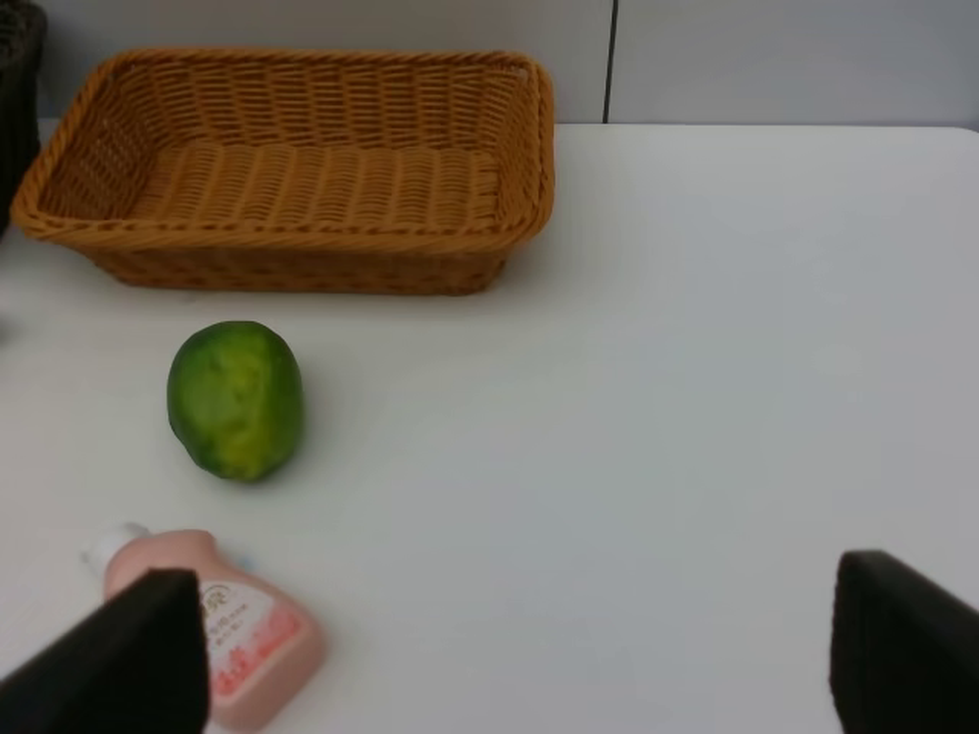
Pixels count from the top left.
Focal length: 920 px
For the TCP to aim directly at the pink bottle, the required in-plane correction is 8.6 cm to the left and 15.1 cm down.
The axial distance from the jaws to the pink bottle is 18.0 cm.
